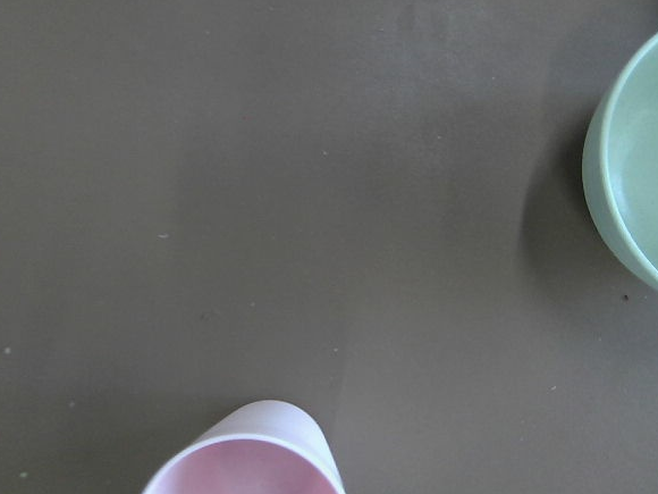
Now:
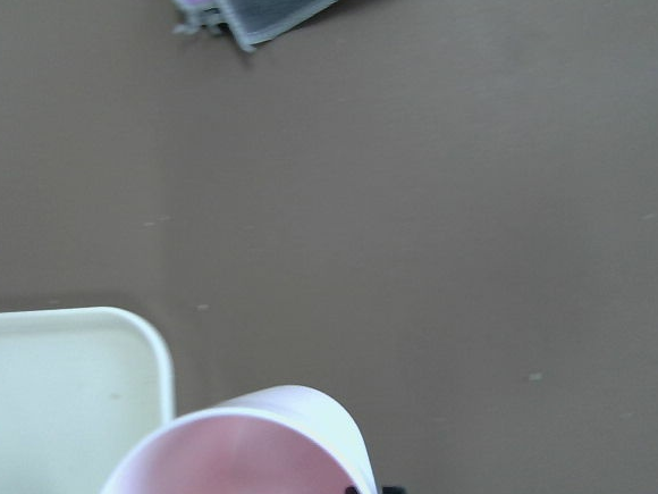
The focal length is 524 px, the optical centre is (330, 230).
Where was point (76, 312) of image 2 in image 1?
out of view
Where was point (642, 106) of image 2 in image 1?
[196, 134]
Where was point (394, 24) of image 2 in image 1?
out of view
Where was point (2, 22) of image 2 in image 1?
out of view
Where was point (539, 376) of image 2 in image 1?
[18, 351]
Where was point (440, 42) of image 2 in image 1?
[41, 15]
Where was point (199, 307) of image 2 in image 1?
out of view
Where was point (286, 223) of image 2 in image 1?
out of view
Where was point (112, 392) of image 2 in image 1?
out of view
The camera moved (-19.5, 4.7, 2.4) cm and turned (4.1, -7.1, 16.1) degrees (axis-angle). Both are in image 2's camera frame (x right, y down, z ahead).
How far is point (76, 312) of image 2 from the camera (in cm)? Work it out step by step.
Match in image 1: out of view, so can't triangulate
Depth ≈ 27.5 cm
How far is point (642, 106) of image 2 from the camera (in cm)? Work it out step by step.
Match in image 1: (196, 134)
Lens distortion: small
Without the rotation = (196, 134) rotated by (-4.1, 7.1, -16.1) degrees = (248, 204)
Disparity in x = 248 - 642 = -394 px
Pixels from centre = 248 - 330 = -82 px
Depth = (focal length · move right - pixels from centre · move ahead) / disparity = (524 · (-19.5) - (-82) · 2.4) / (-394) = (-10218 - (-196.8)) / (-394) = -10021.2 / (-394) = 25.4 cm
